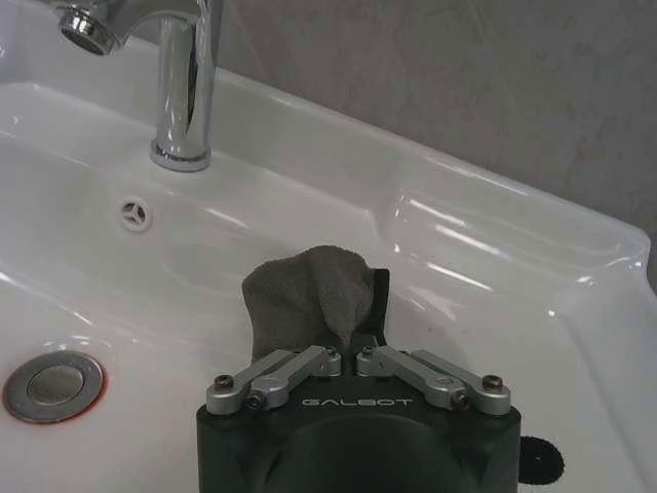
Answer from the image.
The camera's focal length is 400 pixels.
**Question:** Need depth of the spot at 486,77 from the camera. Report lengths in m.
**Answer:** 0.331 m

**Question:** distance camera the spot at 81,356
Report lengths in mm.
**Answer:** 306 mm

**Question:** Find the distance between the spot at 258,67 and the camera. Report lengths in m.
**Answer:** 0.363 m

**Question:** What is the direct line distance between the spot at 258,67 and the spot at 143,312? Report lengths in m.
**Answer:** 0.237 m

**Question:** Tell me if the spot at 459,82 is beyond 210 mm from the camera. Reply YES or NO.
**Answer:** YES

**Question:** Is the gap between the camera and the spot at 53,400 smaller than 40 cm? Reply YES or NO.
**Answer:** YES

